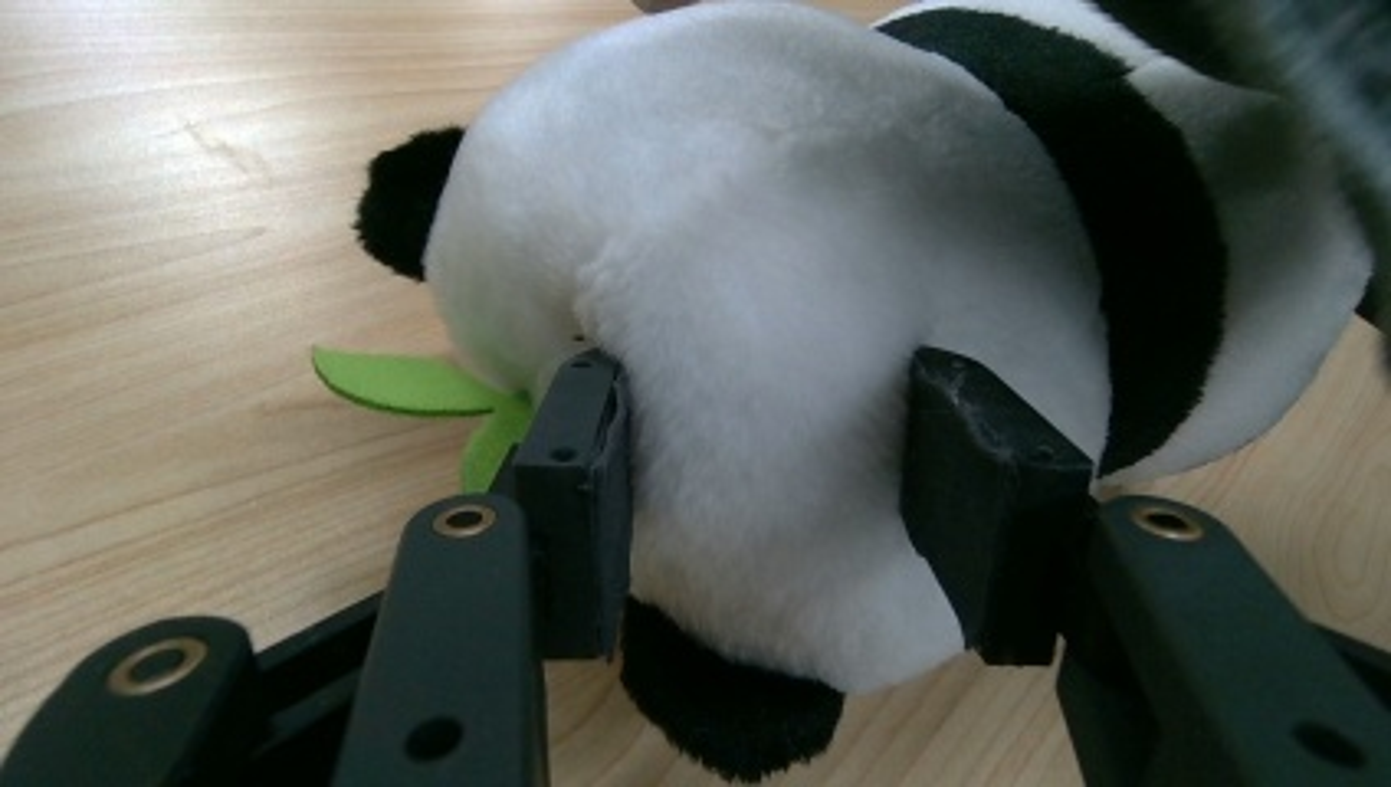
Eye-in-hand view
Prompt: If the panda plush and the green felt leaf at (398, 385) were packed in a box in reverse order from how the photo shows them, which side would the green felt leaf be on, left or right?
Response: right

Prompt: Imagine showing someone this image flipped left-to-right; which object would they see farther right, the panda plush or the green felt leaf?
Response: the green felt leaf

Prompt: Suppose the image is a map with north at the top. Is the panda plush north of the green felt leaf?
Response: yes

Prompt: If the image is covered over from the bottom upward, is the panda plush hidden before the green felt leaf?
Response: no

